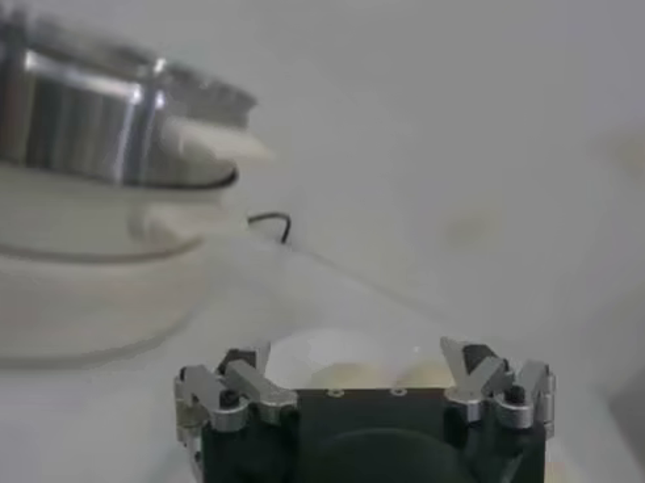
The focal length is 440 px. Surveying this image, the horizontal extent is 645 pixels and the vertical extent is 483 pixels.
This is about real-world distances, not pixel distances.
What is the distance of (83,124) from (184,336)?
0.216 metres

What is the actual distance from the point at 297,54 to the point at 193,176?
0.400m

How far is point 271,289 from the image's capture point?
0.557 metres

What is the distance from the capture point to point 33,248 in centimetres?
27.9

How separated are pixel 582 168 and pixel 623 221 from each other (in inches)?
3.42

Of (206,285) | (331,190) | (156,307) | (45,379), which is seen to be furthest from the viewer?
(331,190)

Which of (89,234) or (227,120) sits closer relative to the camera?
(89,234)

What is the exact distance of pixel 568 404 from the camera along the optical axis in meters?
0.559

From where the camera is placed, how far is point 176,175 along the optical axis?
30.9cm

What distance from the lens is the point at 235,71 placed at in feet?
2.246

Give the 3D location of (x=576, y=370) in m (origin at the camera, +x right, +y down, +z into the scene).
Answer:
(0.367, 0.187, 0.611)

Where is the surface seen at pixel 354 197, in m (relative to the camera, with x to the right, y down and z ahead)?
(0.049, -0.066, 0.662)

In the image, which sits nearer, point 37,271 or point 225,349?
point 37,271

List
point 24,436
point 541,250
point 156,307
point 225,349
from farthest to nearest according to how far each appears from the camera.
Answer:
point 541,250 → point 225,349 → point 156,307 → point 24,436

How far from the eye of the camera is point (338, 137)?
65.1 cm

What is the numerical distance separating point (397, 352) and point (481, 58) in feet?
1.301

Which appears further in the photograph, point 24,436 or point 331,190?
point 331,190

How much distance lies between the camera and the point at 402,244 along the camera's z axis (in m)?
0.654

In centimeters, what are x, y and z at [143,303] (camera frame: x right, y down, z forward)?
(-13.9, 4.9, 34.3)

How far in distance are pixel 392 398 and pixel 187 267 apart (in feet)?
0.866

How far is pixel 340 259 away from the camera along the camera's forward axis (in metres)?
0.691

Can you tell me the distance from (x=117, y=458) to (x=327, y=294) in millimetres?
358

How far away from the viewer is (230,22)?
674 millimetres
